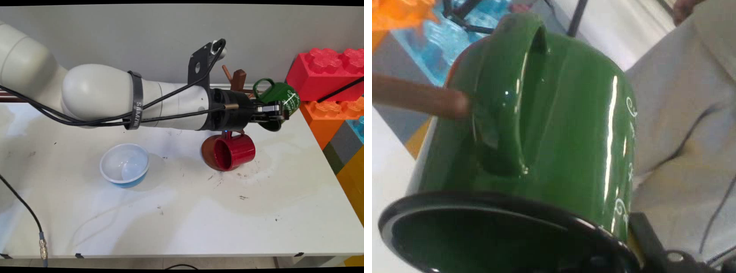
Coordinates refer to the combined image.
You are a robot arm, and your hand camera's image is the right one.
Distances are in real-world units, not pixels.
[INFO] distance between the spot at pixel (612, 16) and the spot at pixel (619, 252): 1612 millimetres
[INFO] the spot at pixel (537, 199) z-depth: 137 millimetres
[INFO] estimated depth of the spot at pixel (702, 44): 939 millimetres
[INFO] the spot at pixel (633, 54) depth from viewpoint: 1572 millimetres
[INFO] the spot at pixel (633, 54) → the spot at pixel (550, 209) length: 1478 millimetres
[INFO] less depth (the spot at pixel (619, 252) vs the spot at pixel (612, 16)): the spot at pixel (619, 252)
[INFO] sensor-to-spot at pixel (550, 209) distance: 135 millimetres
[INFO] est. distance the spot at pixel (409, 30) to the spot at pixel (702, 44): 504 millimetres
